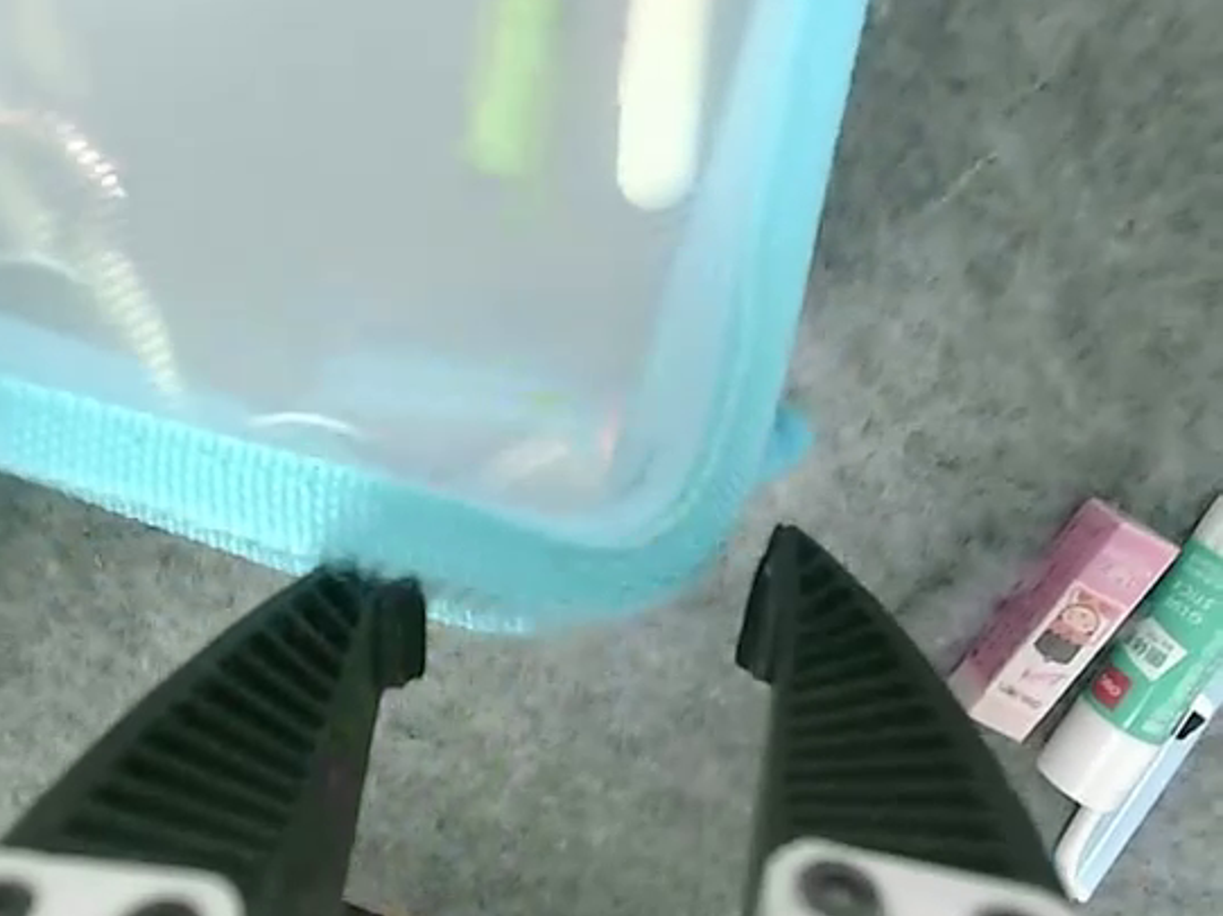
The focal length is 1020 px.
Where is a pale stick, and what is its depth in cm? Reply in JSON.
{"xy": [665, 30], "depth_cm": 20.2}
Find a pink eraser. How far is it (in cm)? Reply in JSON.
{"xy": [1061, 616], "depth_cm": 23.8}
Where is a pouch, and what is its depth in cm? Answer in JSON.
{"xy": [299, 191], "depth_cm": 20.1}
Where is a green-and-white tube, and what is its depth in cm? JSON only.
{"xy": [1138, 690], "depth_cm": 24.4}
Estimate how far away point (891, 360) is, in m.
0.235
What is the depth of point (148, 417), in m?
0.135
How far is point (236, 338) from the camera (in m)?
0.196
